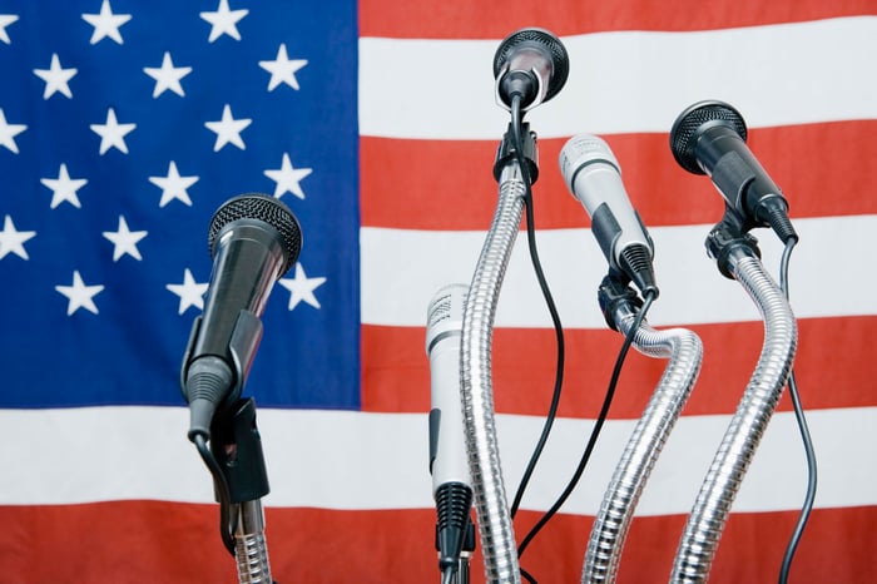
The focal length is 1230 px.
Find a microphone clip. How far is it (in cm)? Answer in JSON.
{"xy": [731, 242], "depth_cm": 80.0}
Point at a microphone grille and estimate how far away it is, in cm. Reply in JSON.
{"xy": [263, 214], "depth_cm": 73.6}
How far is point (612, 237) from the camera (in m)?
0.792
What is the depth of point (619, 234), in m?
0.789
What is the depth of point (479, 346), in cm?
69.4
